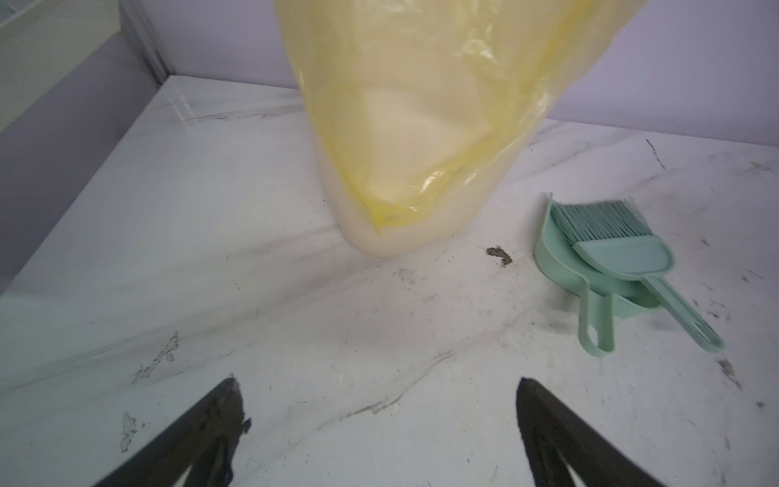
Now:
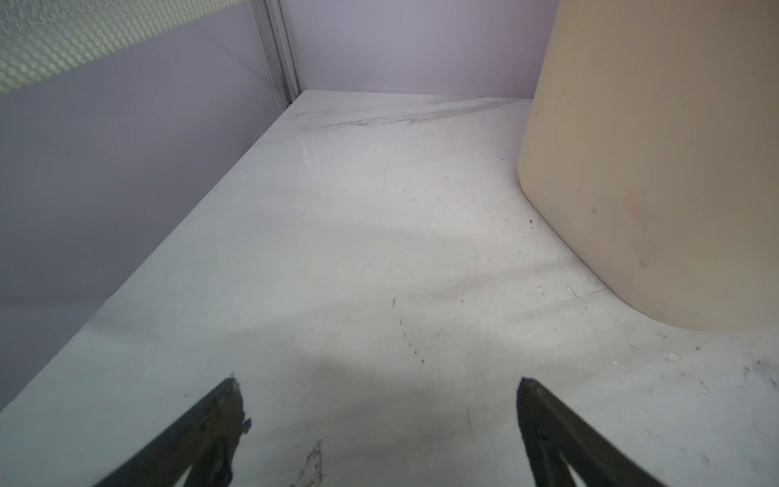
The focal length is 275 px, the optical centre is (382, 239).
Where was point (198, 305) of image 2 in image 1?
[94, 271]
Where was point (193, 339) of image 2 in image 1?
[94, 292]
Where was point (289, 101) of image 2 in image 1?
[158, 82]
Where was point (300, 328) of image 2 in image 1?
[167, 278]
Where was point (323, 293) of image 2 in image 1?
[183, 256]
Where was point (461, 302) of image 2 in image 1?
[267, 254]
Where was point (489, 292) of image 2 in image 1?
[284, 247]
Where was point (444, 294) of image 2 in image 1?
[258, 250]
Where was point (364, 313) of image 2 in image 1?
[209, 266]
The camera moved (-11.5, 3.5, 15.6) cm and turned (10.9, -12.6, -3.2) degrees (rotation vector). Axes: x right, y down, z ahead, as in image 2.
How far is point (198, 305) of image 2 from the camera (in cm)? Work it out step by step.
Match in image 1: (94, 271)
Lens distortion: small
With the camera's turn undone = (94, 271) rotated by (-10.9, 12.6, 3.2) degrees = (190, 303)
Shift in x = 190 − 198 = -8 px, too small to triangulate
Depth ≈ 19.3 cm
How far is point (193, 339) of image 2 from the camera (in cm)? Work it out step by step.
Match in image 1: (94, 292)
Lens distortion: small
With the camera's turn undone = (94, 292) rotated by (-10.9, 12.6, 3.2) degrees = (186, 321)
Shift in y = 321 − 339 = -18 px
Pixels from centre = 321 − 239 = 82 px
Depth = (focal length × move down − pixels from centre × move ahead) ÷ shift = (275 × 3.5 − 82 × 15.6) ÷ (-18) = (962.5 − 1279.2) ÷ (-18) = -316.7 ÷ (-18) = 17.6 cm
